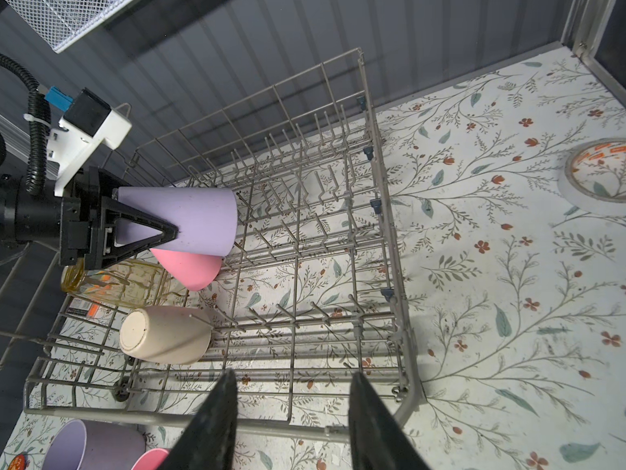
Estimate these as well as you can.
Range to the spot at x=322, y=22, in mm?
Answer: 480 mm
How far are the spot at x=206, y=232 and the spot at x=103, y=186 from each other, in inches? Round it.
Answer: 5 in
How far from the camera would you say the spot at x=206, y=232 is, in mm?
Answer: 324 mm
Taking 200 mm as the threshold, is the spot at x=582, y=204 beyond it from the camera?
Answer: Yes
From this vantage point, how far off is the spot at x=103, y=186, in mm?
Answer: 290 mm
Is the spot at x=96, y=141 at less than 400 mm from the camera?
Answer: Yes
